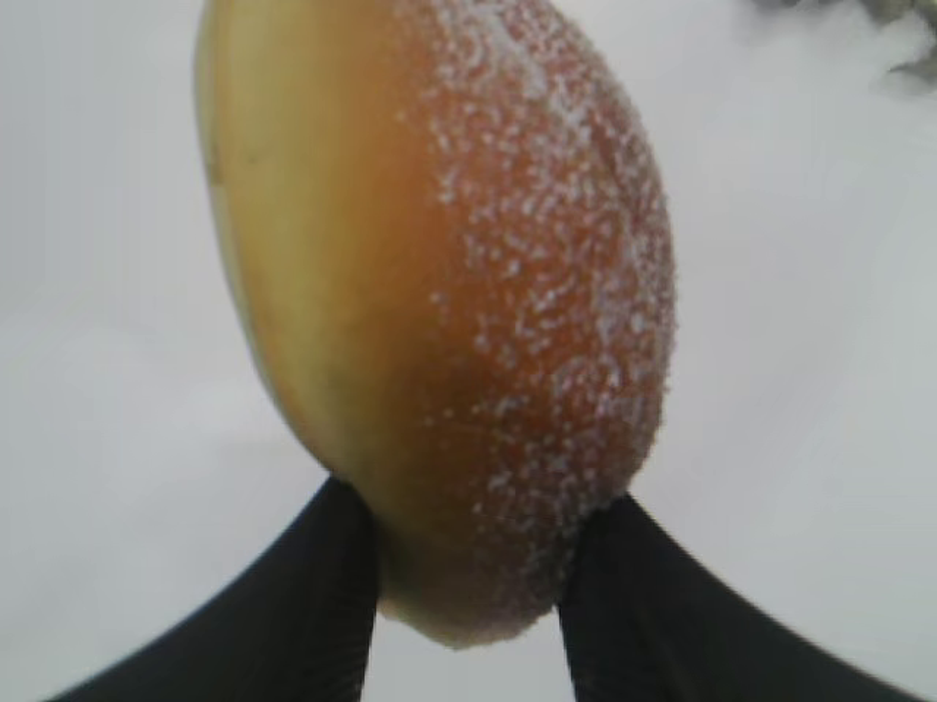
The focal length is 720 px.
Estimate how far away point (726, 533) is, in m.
0.206
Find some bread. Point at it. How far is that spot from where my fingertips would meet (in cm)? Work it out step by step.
Where the fingertips would meet: pixel (464, 474), depth ≈ 12.1 cm
Bread: pixel (444, 225), depth ≈ 7.6 cm
Forward = object depth - fingertip depth = 7.6 - 12.1 = -4.5 cm
Right of the fingertips ≈ -0.2 cm
Down from the fingertips ≈ -3.6 cm
Total distance = sqrt(forward^2 + right^2 + down^2) = sqrt((-4.5)^2 + (-0.2)^2 + (-3.6)^2) = 5.8 cm
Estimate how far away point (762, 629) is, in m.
0.071
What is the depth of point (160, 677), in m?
0.062
